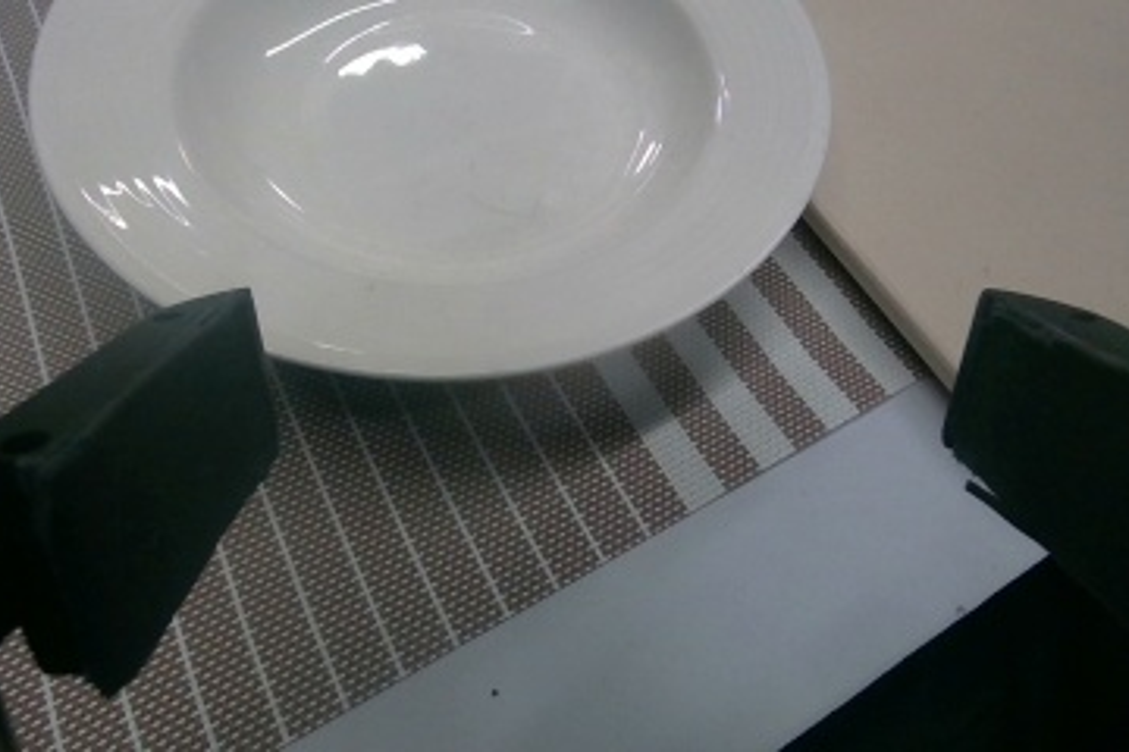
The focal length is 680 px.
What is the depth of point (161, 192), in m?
0.16
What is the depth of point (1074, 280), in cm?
21.0
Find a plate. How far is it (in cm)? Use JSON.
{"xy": [487, 180], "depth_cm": 20.3}
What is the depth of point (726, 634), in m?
0.15
